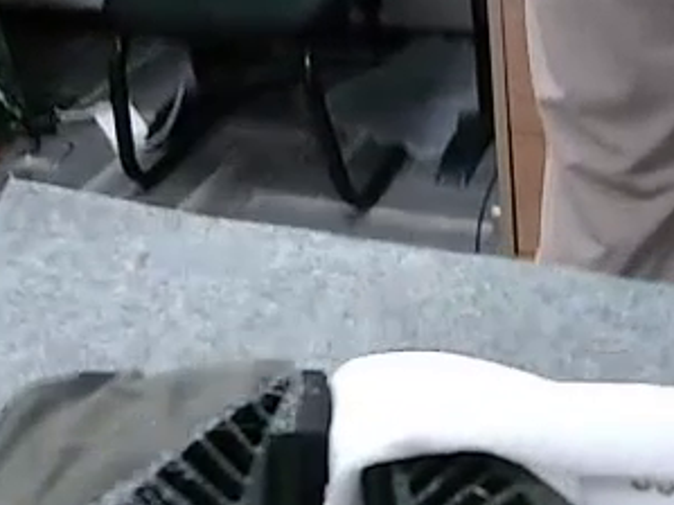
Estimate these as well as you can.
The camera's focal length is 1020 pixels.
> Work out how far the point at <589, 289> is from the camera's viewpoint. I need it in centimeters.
43.6
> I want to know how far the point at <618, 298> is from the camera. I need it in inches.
16.8
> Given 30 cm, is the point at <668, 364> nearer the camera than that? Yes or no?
No
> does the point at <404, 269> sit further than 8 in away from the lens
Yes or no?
Yes
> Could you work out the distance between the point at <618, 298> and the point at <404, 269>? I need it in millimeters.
98
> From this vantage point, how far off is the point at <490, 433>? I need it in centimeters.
11.5
